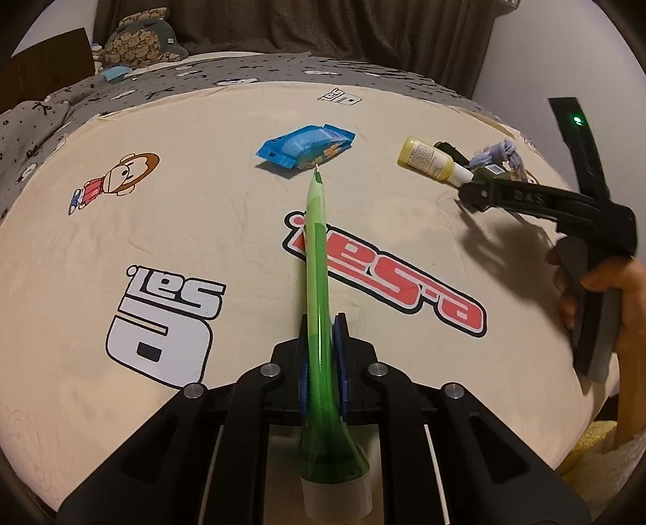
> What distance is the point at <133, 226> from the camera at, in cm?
14.5 cm.
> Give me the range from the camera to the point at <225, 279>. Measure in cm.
12.8 cm.
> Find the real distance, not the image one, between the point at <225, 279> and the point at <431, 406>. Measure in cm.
11.5 cm.
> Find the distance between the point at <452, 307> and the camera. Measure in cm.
13.5 cm.
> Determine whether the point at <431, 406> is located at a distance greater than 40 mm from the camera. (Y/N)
Y.
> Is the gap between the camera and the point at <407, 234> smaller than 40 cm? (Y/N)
Y.
